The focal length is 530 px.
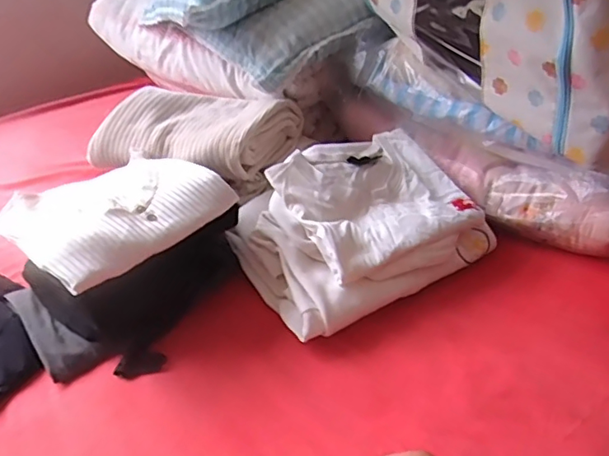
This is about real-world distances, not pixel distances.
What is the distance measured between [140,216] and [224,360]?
0.200 meters

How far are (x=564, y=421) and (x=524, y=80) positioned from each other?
0.389 meters

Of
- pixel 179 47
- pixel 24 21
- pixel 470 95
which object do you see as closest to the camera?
pixel 470 95

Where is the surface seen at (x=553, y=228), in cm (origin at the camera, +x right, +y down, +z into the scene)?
(34.5, 0.0, 70.2)

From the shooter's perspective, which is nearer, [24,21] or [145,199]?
[145,199]

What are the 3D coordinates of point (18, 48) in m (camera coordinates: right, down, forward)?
(-0.643, -0.409, 1.274)

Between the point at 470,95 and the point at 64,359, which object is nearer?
the point at 64,359

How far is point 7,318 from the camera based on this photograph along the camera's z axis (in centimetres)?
70.6

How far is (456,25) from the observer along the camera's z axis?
26.77 inches

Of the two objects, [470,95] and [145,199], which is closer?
[145,199]

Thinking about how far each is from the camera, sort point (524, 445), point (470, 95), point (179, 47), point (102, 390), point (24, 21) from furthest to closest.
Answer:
point (24, 21) → point (179, 47) → point (470, 95) → point (102, 390) → point (524, 445)

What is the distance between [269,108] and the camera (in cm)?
82.1

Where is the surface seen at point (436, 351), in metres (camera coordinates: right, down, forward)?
(0.159, 0.147, 0.620)

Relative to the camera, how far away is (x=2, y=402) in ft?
2.140

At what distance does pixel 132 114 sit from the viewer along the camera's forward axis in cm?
87.2

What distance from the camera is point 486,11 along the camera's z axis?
2.005ft

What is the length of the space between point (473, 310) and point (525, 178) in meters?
0.214

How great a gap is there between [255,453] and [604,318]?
1.482 feet

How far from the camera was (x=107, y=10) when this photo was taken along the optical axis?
1.147 m

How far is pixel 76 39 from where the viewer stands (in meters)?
1.279

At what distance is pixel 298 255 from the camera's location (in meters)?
0.691

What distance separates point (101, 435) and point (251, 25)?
24.53 inches

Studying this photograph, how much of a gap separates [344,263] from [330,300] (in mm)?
47
